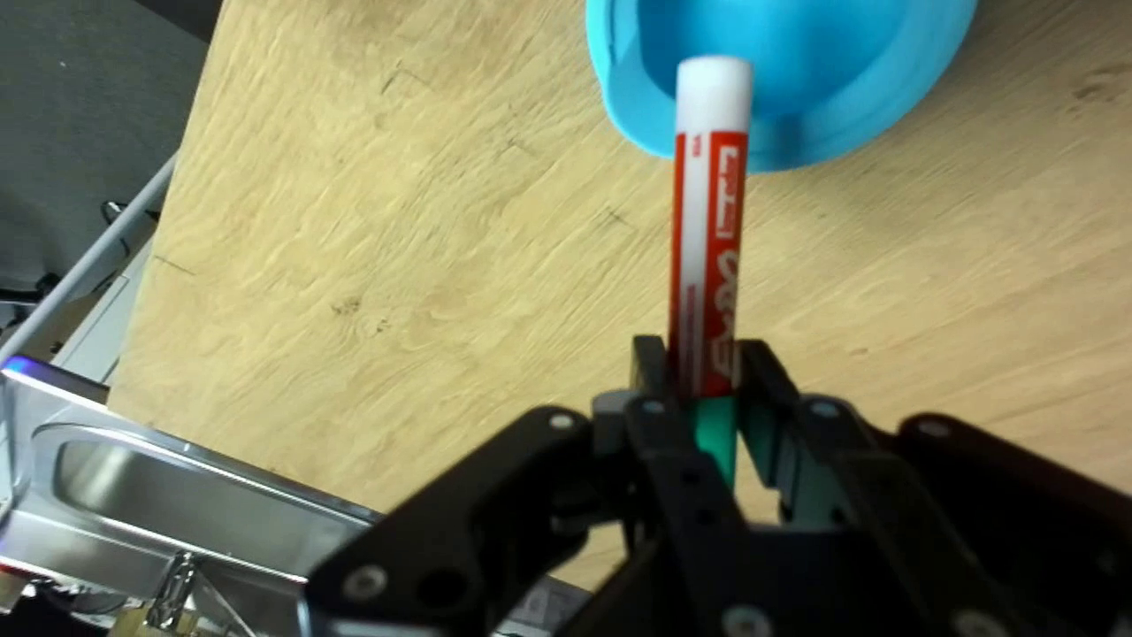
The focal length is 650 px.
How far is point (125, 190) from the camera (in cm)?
185.1
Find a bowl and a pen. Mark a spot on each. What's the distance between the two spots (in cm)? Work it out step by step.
Bowl: at (849, 133), depth: about 18.7 cm
Pen: at (707, 239), depth: about 15.2 cm
Gap across the image: about 5.9 cm
Depth gap = 18.7 - 15.2 = 3.5 cm
Distance = sqrt(gap across the image^2 + depth gap^2) = sqrt(5.9^2 + 3.5^2) = 6.9 cm
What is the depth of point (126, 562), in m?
1.074
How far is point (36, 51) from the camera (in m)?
1.518
